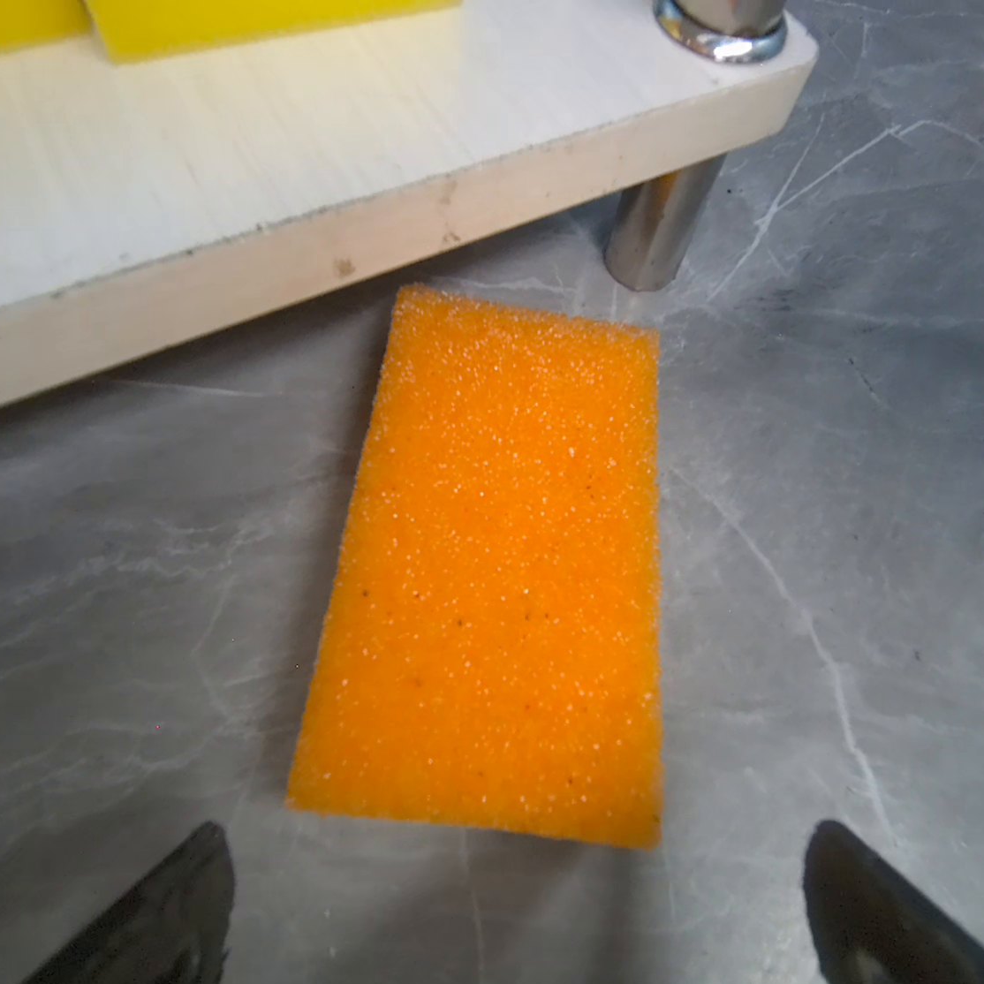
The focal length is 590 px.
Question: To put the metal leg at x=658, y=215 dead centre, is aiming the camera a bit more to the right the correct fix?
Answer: yes

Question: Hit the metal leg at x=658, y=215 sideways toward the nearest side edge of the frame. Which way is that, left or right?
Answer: right

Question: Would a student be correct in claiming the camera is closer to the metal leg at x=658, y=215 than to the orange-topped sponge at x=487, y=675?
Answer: no

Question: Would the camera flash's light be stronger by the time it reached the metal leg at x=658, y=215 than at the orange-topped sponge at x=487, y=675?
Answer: no

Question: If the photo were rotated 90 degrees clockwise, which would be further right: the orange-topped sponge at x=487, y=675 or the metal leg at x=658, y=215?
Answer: the metal leg

